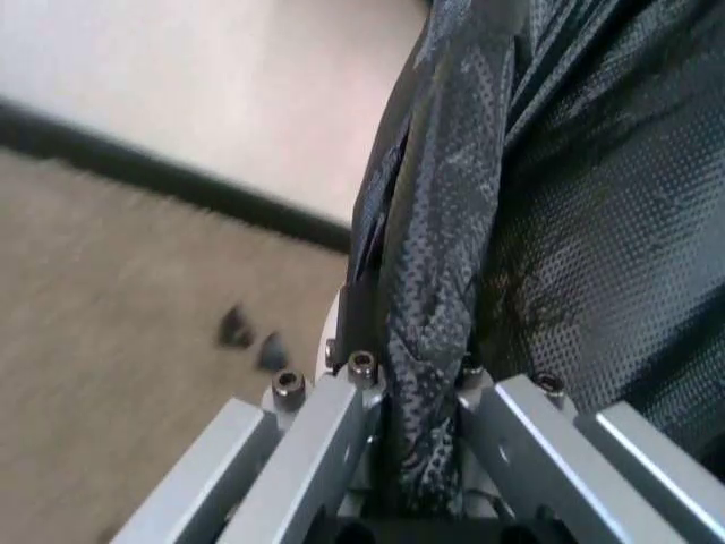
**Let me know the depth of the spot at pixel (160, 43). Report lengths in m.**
0.371 m.

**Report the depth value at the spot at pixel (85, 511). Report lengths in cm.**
32.1 cm.

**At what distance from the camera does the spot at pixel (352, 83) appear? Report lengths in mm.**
437 mm.

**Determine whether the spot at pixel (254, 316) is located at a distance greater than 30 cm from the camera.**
Yes.

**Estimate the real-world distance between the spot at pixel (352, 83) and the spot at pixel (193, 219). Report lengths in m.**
0.249 m.

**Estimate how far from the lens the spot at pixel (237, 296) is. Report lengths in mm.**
483 mm.

